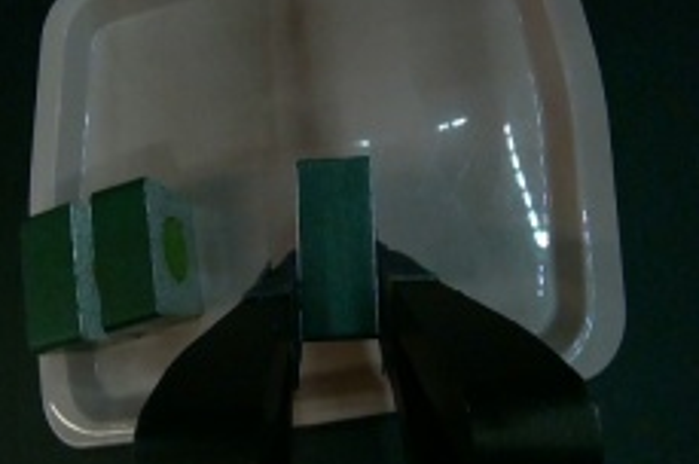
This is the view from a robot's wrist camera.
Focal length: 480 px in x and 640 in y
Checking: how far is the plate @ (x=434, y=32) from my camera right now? about 193 mm
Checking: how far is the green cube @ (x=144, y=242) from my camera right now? about 165 mm
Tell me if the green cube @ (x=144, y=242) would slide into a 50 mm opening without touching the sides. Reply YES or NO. YES
